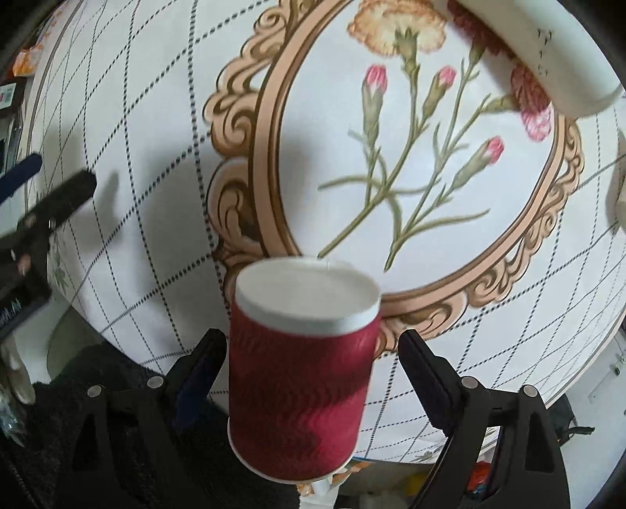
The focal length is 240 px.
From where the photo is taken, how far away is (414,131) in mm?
94

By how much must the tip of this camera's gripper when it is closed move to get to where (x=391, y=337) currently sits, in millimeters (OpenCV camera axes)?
(53, 12, 20)

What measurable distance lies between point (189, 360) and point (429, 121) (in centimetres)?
14.8

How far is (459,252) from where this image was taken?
118mm

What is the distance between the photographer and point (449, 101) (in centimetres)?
8.2

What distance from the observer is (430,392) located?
7.2 cm

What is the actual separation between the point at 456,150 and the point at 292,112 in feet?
0.267

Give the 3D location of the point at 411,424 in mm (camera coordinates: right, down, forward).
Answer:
(110, 175, 207)

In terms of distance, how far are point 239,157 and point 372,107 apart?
69 mm

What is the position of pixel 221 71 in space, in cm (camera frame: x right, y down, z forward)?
(-4.5, -9.8, 8.7)

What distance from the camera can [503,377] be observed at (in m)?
0.165

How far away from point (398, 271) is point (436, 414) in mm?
80

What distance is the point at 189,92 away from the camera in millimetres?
92

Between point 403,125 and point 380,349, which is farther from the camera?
point 380,349

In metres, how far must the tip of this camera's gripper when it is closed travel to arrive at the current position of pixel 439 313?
0.082

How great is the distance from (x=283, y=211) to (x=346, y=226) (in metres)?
0.033

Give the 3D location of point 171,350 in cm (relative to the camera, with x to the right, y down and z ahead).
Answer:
(-13.0, 7.9, 18.7)

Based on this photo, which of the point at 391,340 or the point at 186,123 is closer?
the point at 186,123

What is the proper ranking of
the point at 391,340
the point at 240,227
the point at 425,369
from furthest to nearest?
1. the point at 391,340
2. the point at 240,227
3. the point at 425,369

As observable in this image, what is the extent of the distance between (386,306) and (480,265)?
6.4 cm

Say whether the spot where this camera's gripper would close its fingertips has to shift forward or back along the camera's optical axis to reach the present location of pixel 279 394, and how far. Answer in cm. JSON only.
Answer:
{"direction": "back", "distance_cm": 4.9}

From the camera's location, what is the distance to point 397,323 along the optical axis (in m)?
0.144

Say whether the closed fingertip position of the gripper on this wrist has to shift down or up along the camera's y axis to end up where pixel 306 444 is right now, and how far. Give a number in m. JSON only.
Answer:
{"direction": "down", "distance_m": 0.039}

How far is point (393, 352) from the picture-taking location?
156 mm

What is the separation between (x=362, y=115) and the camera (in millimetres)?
94

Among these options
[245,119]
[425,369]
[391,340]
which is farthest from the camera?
[391,340]

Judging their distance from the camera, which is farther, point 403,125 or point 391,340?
point 391,340
